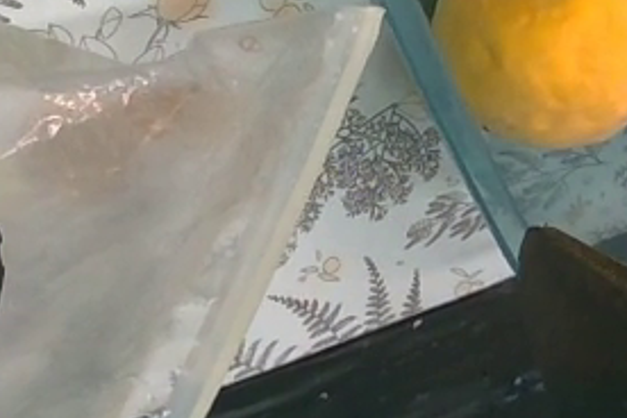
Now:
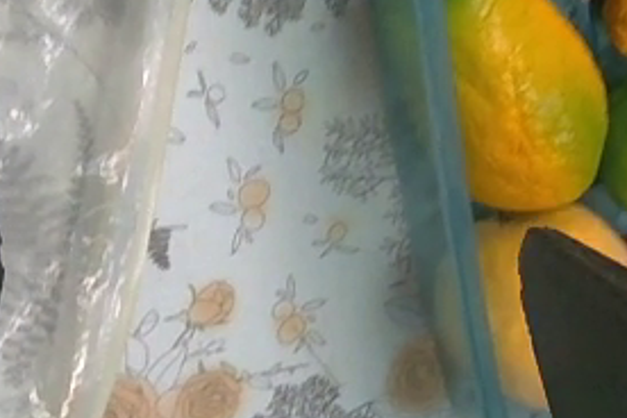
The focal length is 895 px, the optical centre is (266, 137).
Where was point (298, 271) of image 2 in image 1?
out of view
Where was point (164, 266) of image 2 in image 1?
out of view
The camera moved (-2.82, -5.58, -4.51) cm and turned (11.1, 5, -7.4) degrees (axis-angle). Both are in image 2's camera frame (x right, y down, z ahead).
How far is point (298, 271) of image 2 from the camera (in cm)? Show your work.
In image 1: out of view, so can't triangulate
Depth ≈ 34.5 cm
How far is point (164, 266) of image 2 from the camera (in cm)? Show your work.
In image 1: out of view, so can't triangulate
Depth ≈ 31.6 cm
